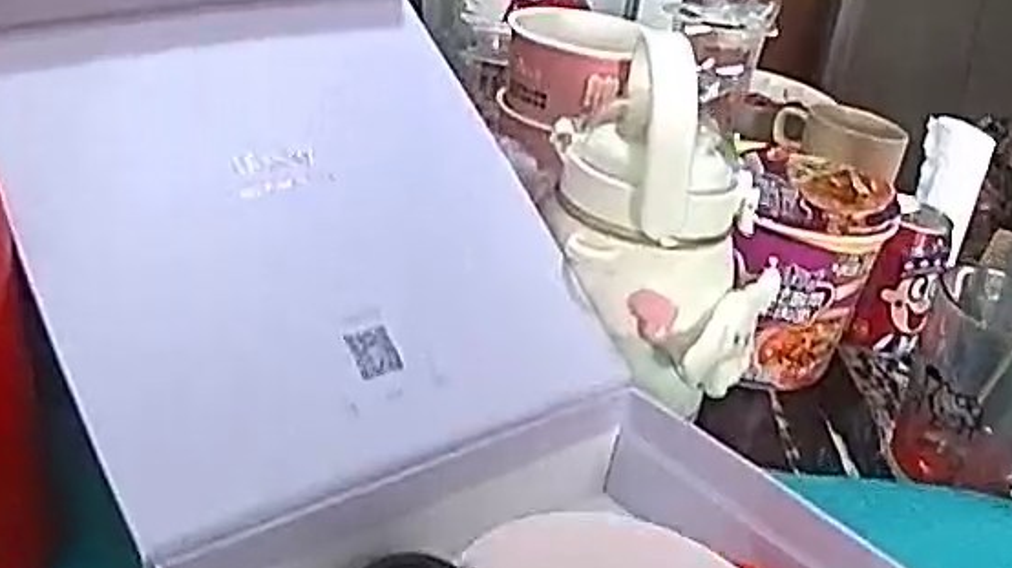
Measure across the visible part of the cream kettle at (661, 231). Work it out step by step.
Physical size ≈ 13.5 cm
Edge pixels: (605, 110), (732, 384)
Size in the image = √((732 - 605)² + (384 - 110)²) = 302 px
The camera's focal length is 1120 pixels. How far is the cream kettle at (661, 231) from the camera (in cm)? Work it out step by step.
Depth = focal length · physical size / size in the image = 1120 · 13.5 / 302 = 50.1 cm
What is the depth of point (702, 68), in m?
0.881
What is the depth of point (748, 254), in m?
0.578
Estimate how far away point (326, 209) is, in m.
0.426
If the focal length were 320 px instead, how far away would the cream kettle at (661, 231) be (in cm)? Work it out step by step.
Depth = focal length · physical size / size in the image = 320 · 13.5 / 302 = 14.3 cm
